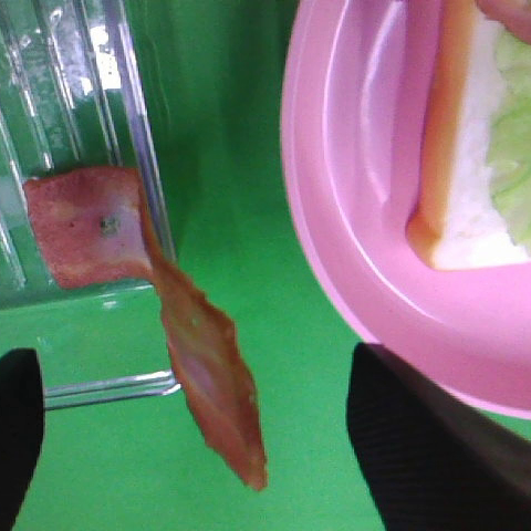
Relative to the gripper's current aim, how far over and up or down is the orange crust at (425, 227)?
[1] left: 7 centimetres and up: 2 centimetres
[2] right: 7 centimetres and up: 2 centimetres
[2]
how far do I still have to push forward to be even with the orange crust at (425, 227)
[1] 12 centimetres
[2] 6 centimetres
[2]
